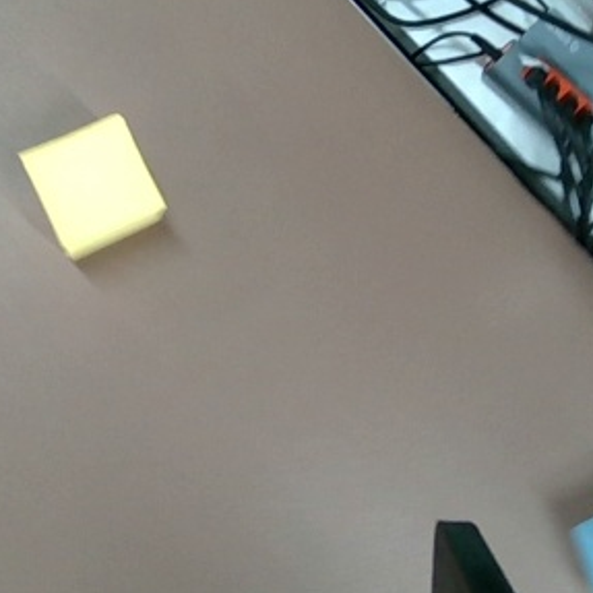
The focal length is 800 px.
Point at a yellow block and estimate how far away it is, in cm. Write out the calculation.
Location: (89, 176)
Edges: (70, 133), (119, 238)
Span in pixels = sqrt((119 - 70)**2 + (238 - 133)**2) = 116 px
Physical span ~ 6.7 cm
Distance from the camera = focal length * physical span / span in pixels = 800 * 6.7 / 116 = 46.2 cm
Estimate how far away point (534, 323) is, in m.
0.569
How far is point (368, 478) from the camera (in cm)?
53.9
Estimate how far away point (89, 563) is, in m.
0.503
